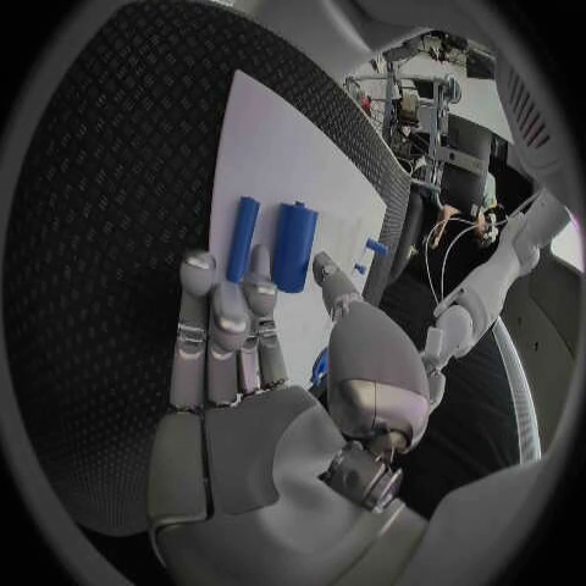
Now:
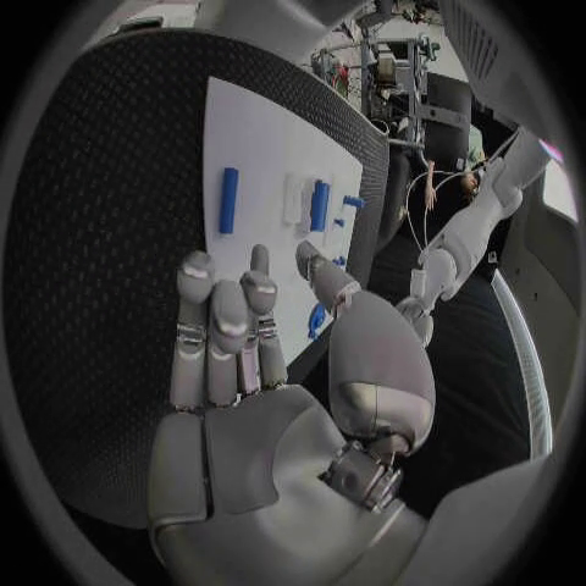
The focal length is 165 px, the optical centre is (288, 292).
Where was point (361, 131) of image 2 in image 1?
[388, 168]
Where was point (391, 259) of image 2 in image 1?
[397, 297]
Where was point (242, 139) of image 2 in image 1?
[264, 156]
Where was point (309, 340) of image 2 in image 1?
[311, 383]
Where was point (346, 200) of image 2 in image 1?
[368, 244]
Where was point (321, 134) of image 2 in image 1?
[351, 166]
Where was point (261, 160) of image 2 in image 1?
[284, 186]
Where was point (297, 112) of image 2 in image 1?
[328, 134]
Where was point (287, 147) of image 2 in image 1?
[315, 174]
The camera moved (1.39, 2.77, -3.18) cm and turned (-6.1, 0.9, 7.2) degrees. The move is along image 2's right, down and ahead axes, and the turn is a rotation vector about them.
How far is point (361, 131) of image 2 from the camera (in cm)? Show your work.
Same point in image 1: (388, 168)
Lens distortion: too large to triangulate
Depth ≈ 30.6 cm
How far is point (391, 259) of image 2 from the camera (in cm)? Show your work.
Same point in image 1: (397, 297)
Lens distortion: too large to triangulate
Depth ≈ 194.0 cm
